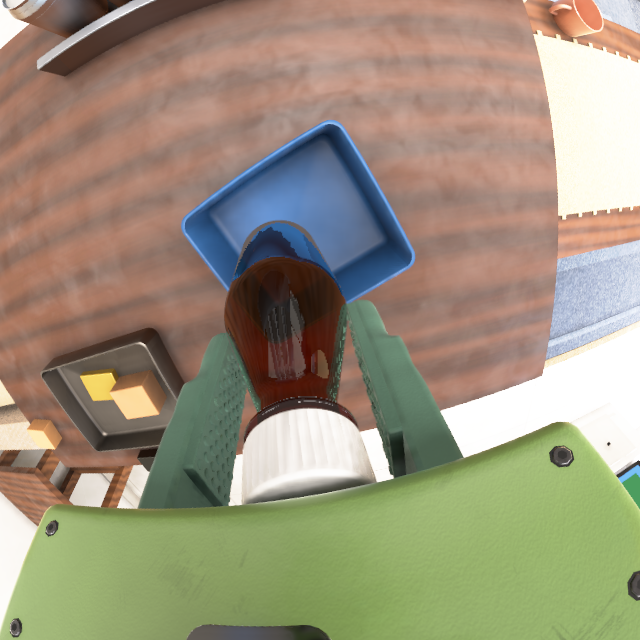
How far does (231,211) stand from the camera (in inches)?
10.55

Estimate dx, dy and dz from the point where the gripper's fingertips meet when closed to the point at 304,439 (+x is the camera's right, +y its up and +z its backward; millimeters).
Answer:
(9, -17, 91)

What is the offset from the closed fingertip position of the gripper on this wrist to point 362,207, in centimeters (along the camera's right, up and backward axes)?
(4.8, 10.2, -12.9)

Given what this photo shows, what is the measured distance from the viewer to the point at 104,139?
0.225m

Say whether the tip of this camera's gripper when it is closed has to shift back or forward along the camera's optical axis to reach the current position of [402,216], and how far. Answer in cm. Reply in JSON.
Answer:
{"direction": "forward", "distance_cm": 13.7}

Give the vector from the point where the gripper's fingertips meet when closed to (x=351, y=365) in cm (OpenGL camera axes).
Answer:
(4.5, -4.6, -20.7)

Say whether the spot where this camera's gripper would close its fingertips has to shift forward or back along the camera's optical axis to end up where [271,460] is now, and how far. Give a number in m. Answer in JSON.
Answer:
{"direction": "back", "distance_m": 0.094}

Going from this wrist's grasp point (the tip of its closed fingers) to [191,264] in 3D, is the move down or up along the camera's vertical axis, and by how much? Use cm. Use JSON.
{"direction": "up", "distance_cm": 5.6}

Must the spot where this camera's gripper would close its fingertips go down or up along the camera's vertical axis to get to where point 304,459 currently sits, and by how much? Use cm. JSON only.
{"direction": "down", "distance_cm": 1.9}

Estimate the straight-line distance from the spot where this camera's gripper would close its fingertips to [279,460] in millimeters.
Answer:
97

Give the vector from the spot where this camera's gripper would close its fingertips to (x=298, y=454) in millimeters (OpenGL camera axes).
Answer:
(8, -19, 94)

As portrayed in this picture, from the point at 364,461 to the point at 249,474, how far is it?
0.83 inches

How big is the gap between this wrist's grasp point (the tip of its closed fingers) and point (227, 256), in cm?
14.2

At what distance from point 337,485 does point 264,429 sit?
0.018m

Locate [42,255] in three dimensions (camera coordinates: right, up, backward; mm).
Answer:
(-305, 71, -265)

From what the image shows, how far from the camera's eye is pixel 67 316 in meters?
0.300

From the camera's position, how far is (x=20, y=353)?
1.037 ft

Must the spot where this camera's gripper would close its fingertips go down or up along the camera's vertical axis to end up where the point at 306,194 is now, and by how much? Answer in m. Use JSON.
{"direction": "up", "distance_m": 0.111}

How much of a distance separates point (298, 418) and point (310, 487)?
0.014 meters

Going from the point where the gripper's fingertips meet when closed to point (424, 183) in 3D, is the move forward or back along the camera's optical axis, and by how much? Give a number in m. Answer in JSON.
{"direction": "forward", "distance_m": 0.124}
